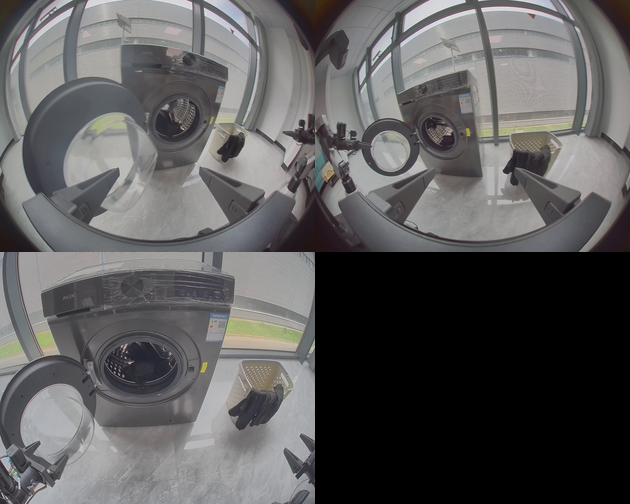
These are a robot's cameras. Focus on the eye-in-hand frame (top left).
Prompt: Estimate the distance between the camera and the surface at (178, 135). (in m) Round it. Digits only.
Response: 0.62

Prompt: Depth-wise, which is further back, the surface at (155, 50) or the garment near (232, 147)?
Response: garment near (232, 147)

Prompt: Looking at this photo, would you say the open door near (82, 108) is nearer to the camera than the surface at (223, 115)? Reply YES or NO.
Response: YES

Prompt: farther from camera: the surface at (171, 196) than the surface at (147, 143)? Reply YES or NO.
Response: YES

